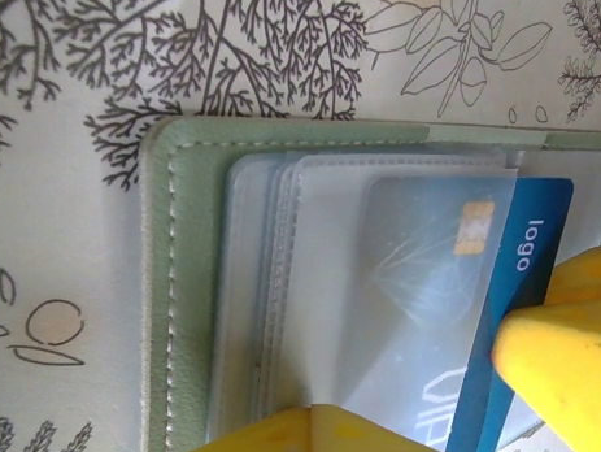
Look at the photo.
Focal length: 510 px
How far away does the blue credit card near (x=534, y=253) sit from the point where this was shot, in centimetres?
11.7 centimetres
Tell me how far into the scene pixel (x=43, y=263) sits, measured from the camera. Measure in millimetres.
67 millimetres
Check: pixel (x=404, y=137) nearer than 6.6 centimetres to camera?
No
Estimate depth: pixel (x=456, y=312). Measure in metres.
0.112 metres
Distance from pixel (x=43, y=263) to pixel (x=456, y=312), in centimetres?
8.3 centimetres
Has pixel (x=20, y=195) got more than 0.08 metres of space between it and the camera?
No
